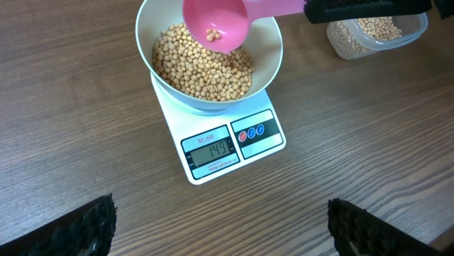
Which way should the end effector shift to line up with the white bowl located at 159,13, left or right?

left

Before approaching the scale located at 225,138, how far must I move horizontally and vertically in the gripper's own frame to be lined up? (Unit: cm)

0.3 left and 7.9 down

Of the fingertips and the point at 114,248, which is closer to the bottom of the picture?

the point at 114,248

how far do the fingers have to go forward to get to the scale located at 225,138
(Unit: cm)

20.8

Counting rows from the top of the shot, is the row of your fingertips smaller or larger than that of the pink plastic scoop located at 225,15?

larger

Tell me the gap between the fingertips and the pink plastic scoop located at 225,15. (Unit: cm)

20.0

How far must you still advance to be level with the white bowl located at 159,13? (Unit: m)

0.240

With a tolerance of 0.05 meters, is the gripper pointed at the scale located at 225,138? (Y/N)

N

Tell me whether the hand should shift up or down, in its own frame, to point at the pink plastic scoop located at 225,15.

up

